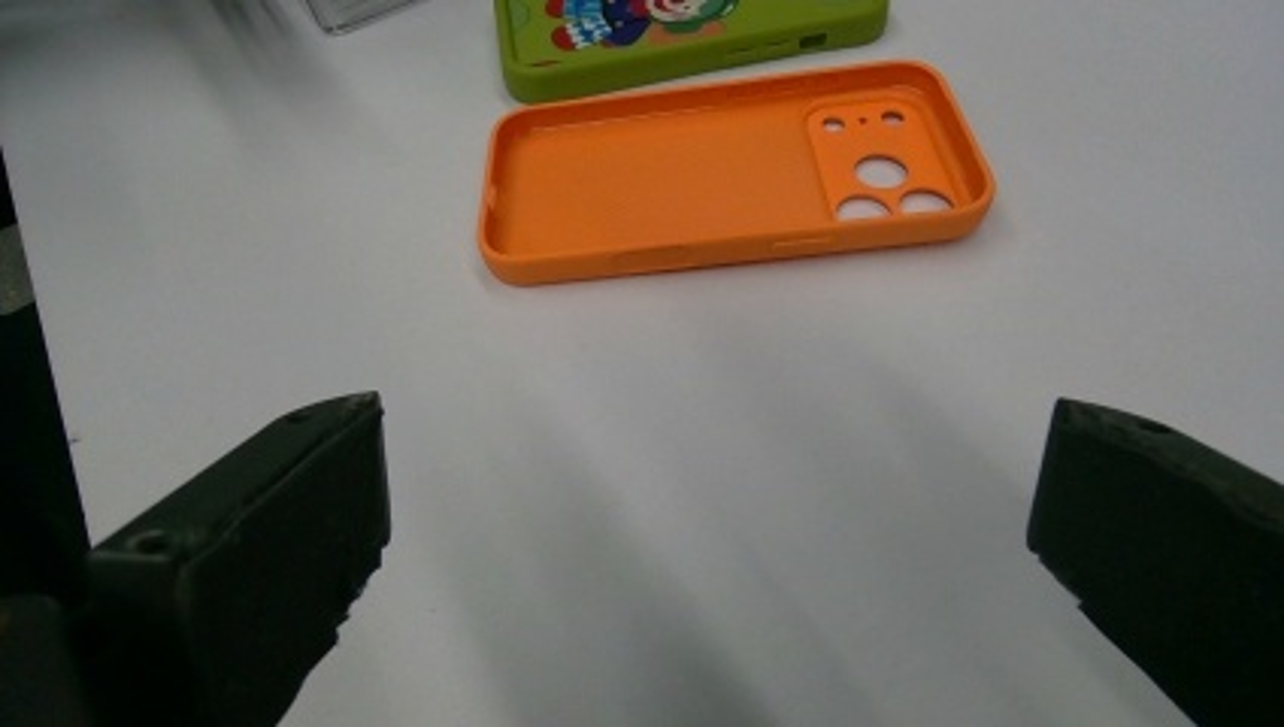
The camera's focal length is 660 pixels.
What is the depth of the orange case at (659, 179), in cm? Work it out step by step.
True size ≈ 15.8 cm
Edge pixels: (486, 198), (974, 145)
Size in the image = √((974 − 486)² + (198 − 145)²) = 491 px
Distance = focal length × true size ÷ size in the image = 660 × 15.8 ÷ 491 = 21.2 cm
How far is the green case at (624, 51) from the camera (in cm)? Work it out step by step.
True size ≈ 12.4 cm
Edge pixels: (501, 51), (822, 51)
Size in the image = 822 − 501 = 321 px
Distance = focal length × true size ÷ size in the image = 660 × 12.4 ÷ 321 = 25.5 cm
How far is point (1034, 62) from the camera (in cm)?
24.0
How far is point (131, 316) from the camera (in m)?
0.211
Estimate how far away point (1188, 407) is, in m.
0.161
